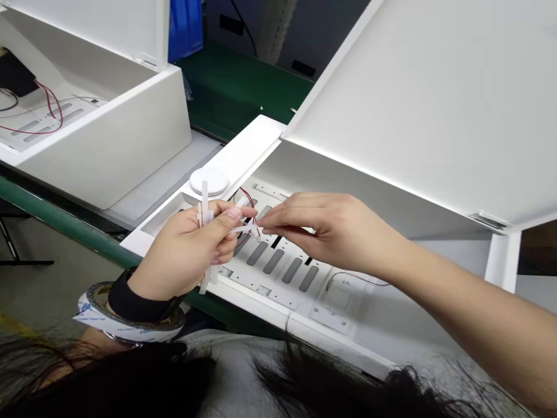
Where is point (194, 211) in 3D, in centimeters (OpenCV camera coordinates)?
(-8.0, 0.4, 21.6)

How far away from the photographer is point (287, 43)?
30.70 inches

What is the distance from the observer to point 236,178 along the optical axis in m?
0.293

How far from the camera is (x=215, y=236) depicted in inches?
7.93

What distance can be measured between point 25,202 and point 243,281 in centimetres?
49.5

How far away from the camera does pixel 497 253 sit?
36.6 centimetres

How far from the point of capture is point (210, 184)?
270 millimetres

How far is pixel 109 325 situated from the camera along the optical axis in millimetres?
169

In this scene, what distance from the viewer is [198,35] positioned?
24.54 inches

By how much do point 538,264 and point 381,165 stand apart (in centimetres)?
66.0

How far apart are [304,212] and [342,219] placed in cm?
3.0

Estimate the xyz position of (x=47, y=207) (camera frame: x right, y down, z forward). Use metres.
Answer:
(-0.480, -0.003, 0.431)

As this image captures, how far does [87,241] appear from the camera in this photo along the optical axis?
439mm

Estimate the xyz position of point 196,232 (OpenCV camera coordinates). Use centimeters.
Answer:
(-7.1, 2.7, 19.8)

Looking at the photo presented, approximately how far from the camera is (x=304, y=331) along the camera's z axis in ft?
0.845
